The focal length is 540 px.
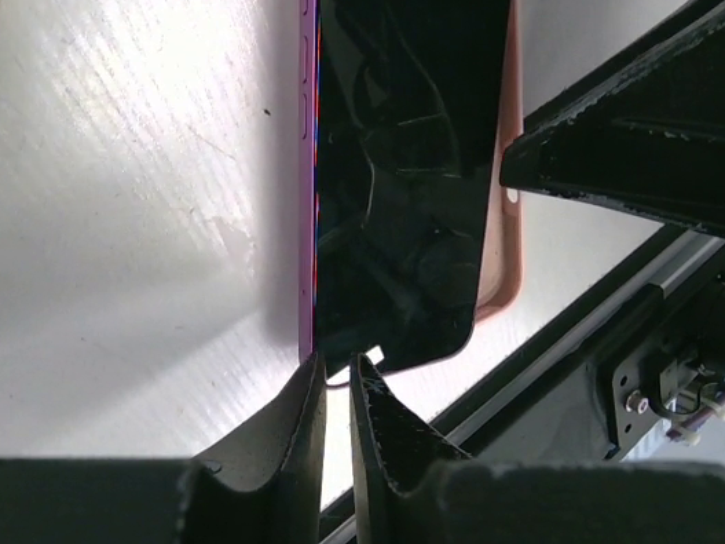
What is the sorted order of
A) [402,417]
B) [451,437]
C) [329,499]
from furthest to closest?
[451,437]
[329,499]
[402,417]

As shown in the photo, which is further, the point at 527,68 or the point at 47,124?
the point at 527,68

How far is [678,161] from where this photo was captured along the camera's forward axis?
0.498 feet

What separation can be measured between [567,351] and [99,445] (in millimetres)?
228

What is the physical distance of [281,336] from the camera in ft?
0.59

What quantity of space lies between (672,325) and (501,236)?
15.5cm

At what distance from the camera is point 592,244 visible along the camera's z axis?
264mm

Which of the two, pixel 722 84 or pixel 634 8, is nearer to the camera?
pixel 722 84

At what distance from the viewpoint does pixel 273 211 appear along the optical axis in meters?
0.17

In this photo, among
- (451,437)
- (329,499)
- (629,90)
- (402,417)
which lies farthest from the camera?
(451,437)

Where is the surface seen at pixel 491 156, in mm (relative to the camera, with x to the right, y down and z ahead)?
(44, -39, 188)

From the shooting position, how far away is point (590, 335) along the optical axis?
29.2cm

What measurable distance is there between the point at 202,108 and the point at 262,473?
108mm

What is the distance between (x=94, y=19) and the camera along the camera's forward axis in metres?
0.13

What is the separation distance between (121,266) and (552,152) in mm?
128

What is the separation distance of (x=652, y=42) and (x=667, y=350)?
0.652ft

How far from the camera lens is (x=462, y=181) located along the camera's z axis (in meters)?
0.18

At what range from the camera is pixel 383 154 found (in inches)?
6.54

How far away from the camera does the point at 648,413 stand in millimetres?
332

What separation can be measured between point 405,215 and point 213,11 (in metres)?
0.08

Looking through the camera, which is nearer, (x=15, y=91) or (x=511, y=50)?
(x=15, y=91)

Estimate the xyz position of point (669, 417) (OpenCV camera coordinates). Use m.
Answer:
(0.178, 0.085, 0.314)

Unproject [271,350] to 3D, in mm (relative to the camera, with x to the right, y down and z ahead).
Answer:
(-30, 26, 178)
